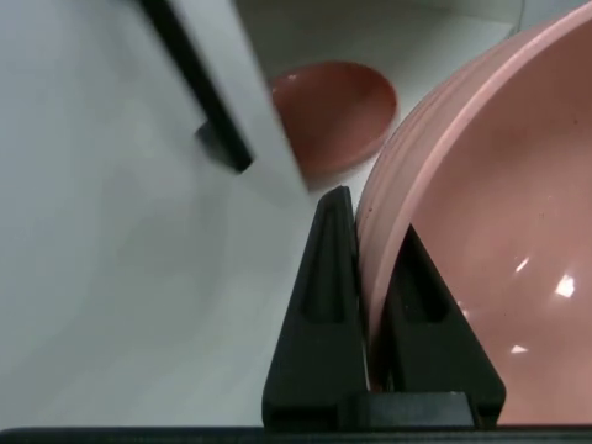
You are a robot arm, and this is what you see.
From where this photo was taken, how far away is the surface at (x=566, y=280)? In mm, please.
160 millimetres
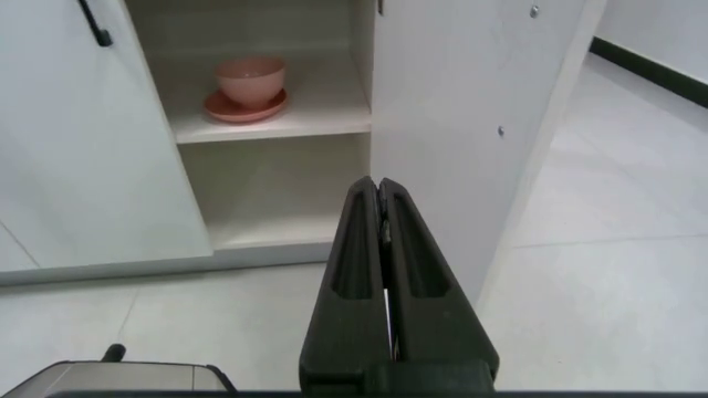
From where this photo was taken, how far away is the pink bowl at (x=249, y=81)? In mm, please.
671 millimetres
